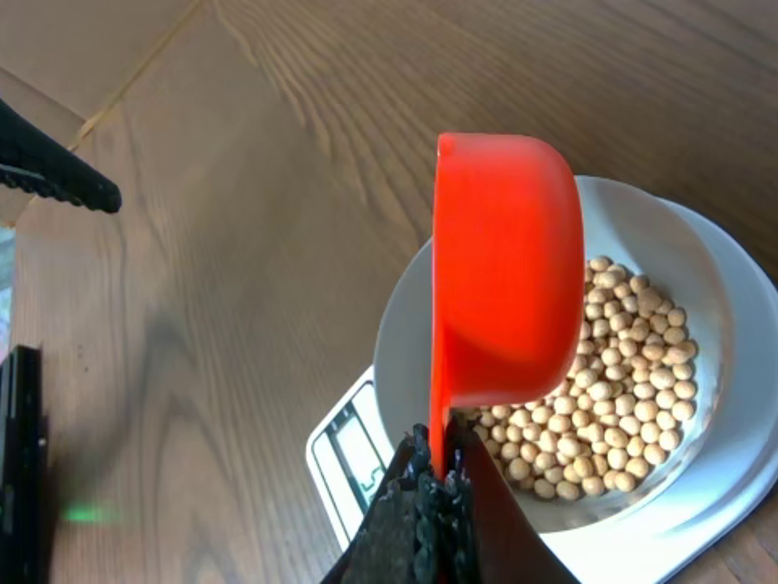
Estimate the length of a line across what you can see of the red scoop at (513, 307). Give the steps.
True span ~ 2.6 cm
Endpoints: (433, 305), (580, 309)
Apparent span = sqrt((580 - 433)**2 + (309 - 305)**2) = 147 px
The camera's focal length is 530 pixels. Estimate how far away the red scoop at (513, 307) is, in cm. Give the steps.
Distance from the camera = focal length * true span / apparent span = 530 * 2.6 / 147 = 9.4 cm
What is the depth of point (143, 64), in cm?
75.7
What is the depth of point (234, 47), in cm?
61.0
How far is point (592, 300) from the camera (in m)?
0.199
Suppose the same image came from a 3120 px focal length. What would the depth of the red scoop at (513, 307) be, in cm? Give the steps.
Distance from the camera = focal length * true span / apparent span = 3120 * 2.6 / 147 = 55.2 cm
